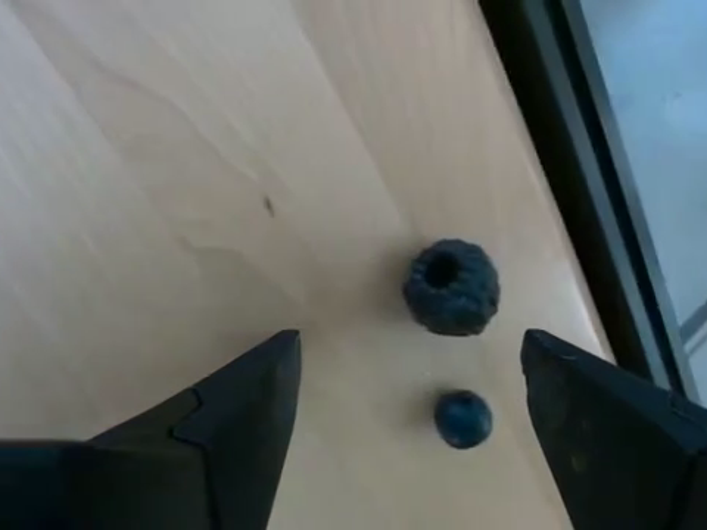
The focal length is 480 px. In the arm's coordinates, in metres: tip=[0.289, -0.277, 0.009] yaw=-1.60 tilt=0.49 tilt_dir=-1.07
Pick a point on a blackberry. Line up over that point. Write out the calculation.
Blackberry: pixel (451, 287)
Where the gripper would land: (379, 342)
Error right in the picture ≈ 0.013 m
Error up in the picture ≈ 0.014 m
Picture right, in the arm's axes = (cos(yaw), sin(yaw)) = (cos(-1.60), sin(-1.60)) = (-0.029, -1.000)
Picture up, in the arm's axes = (-sin(yaw), cos(yaw)) = (1.000, -0.029)
Move = error right · picture right + error up · picture up = 0.013 · (-0.029, -1.000) + 0.014 · (1.000, -0.029) = (0.014, -0.013) m
Goal = tip + move = (0.289, -0.277) + (0.014, -0.013) = (0.303, -0.290) m
Length of the move = √(0.014² + (-0.013)²) = 0.019 m
Already lined up (within 0.02 m)? 0.019 < 0.02, so yes
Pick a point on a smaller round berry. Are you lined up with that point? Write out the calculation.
Smaller round berry: pixel (463, 420)
Where the gripper would land: (379, 342)
Error right in the picture ≈ 0.023 m
Error up in the picture ≈ -0.022 m
Picture right, in the arm's axes = (cos(yaw), sin(yaw)) = (cos(-1.60), sin(-1.60)) = (-0.029, -1.000)
Picture up, in the arm's axes = (-sin(yaw), cos(yaw)) = (1.000, -0.029)
Move = error right · picture right + error up · picture up = 0.023 · (-0.029, -1.000) + (-0.022) · (1.000, -0.029) = (-0.023, -0.022) m
Goal = tip + move = (0.289, -0.277) + (-0.023, -0.022) = (0.266, -0.299) m
Length of the move = √((-0.023)² + (-0.022)²) = 0.032 m
Lined up (within 0.02 m)? 0.032 ≥ 0.02, so no
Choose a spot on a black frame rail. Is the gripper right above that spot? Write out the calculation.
Black frame rail: pixel (573, 192)
Where the gripper would land: (379, 342)
Error right in the picture ≈ 0.065 m
Error up in the picture ≈ 0.038 m
Picture right, in the arm's axes = (cos(yaw), sin(yaw)) = (cos(-1.60), sin(-1.60)) = (-0.029, -1.000)
Picture up, in the arm's axes = (-sin(yaw), cos(yaw)) = (1.000, -0.029)
Move = error right · picture right + error up · picture up = 0.065 · (-0.029, -1.000) + 0.038 · (1.000, -0.029) = (0.036, -0.066) m
Goal = tip + move = (0.289, -0.277) + (0.036, -0.066) = (0.325, -0.343) m
Length of the move = √(0.036² + (-0.066)²) = 0.075 m
Lined up (within 0.02 m)? 0.075 ≥ 0.02, so no
